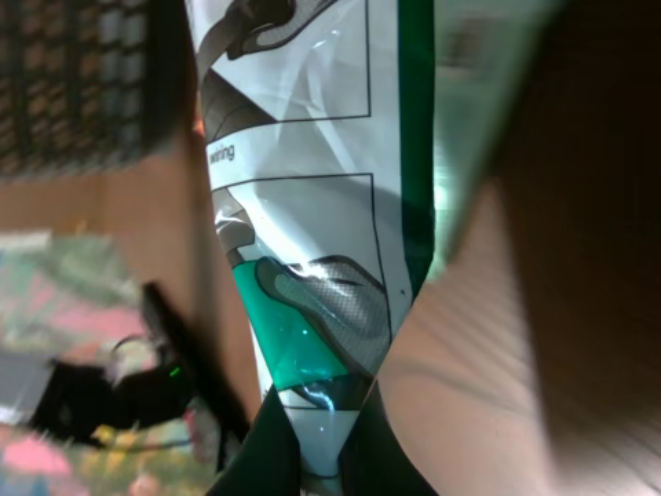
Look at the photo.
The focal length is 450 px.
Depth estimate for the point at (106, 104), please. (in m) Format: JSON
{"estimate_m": 0.444}

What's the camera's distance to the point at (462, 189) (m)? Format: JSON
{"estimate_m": 0.212}

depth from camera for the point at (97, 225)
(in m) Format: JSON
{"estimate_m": 0.922}

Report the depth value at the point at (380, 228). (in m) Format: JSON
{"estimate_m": 0.084}

